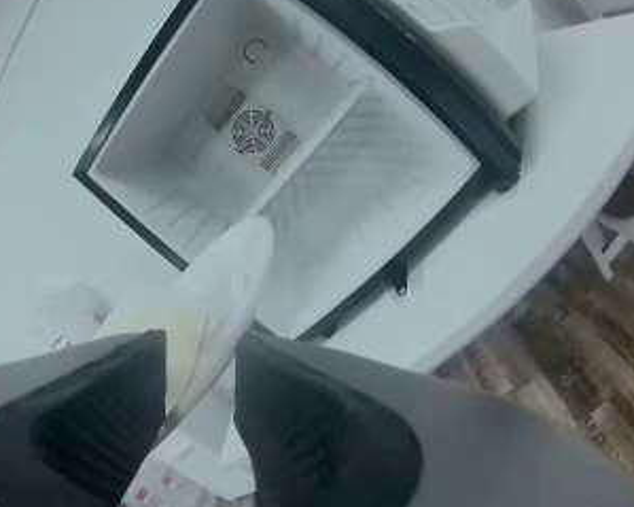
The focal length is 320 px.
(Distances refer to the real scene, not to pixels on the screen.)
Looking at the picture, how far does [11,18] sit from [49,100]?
45.9 centimetres

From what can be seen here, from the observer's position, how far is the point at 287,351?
102 millimetres

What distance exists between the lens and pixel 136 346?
9.4cm

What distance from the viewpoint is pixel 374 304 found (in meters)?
0.503

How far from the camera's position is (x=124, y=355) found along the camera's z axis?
8.6 cm

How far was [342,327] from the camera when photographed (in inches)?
20.76

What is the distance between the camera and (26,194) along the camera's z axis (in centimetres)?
101.3

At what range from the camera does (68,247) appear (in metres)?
1.131

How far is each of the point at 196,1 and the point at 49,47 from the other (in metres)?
1.094

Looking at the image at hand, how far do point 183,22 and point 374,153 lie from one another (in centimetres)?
40.9

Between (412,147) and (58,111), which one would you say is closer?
(412,147)

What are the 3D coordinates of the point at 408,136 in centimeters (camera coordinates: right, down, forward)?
(16.2, -18.8, 53.6)

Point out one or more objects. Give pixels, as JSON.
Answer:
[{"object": "pale plate", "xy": [225, 289]}]

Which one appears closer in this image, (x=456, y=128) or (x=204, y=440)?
(x=456, y=128)

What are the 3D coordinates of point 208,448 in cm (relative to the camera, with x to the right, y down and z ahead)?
(-38.3, 82.3, 122.9)

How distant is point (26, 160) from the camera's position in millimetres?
948

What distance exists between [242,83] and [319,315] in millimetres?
422

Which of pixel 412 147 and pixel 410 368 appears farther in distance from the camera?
pixel 412 147
